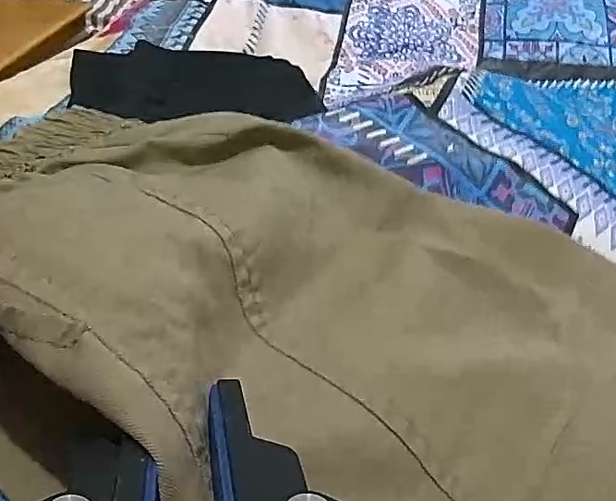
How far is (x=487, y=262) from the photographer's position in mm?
265

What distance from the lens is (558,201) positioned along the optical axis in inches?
14.55

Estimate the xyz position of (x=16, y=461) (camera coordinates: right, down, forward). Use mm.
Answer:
(-77, 58, 133)

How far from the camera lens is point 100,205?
0.176 meters

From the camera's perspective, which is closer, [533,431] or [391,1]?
[533,431]

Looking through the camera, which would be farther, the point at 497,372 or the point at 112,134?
the point at 112,134

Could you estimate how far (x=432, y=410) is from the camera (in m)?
0.182

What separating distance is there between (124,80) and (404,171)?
331 mm

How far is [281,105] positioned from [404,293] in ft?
1.097

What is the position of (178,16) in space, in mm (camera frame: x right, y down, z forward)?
(-144, -281, 630)

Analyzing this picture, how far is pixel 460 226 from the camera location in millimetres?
274

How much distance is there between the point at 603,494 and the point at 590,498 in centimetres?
1.1

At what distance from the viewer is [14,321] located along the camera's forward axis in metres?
0.130

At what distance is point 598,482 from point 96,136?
299mm

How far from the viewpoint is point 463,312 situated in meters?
0.233

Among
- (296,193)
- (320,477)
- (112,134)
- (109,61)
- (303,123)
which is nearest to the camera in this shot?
(320,477)

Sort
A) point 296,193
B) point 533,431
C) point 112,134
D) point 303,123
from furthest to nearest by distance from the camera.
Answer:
point 303,123 → point 112,134 → point 296,193 → point 533,431

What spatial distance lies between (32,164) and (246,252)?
0.127 meters

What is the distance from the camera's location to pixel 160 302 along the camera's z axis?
149mm

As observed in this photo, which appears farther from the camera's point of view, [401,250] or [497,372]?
[401,250]

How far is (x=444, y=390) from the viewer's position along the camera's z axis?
19.2 centimetres

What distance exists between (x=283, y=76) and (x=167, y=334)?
1.568 ft

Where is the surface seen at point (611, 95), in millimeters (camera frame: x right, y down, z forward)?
(339, -163, 543)
